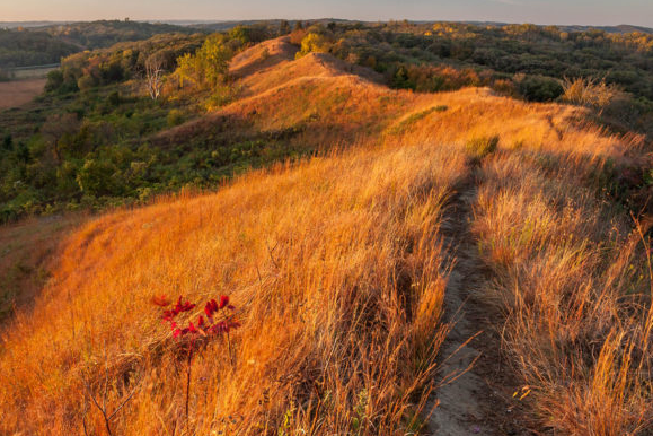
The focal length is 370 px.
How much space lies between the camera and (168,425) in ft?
6.01

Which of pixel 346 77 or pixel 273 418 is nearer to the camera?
pixel 273 418

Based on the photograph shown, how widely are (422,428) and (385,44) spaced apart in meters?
61.0

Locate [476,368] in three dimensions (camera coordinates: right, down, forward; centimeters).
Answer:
(100, 101, 245)

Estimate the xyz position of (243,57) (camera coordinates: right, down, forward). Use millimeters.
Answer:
(-10591, -20172, 46729)

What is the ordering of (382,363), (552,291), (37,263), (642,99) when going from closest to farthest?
(382,363) < (552,291) < (37,263) < (642,99)

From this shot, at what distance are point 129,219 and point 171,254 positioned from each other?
246 inches

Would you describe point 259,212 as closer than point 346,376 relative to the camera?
No

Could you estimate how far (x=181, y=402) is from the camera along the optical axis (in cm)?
199

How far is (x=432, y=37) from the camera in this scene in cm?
6572

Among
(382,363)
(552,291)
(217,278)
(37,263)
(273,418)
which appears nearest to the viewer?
(273,418)

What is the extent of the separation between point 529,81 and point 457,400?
32.0 m

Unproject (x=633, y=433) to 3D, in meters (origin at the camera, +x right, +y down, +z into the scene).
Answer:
(1.33, 0.94, 1.61)

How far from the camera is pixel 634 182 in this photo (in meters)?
6.00

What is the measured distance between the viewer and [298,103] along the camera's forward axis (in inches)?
1010

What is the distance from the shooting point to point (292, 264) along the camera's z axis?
3.14 m

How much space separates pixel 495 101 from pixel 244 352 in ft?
57.3

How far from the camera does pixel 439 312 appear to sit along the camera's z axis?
8.75 feet

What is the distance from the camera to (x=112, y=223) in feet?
36.3

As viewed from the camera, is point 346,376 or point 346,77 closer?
point 346,376

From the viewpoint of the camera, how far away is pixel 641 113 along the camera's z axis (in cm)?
1998

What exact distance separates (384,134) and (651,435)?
1646 centimetres

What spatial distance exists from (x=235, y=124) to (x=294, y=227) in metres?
23.5
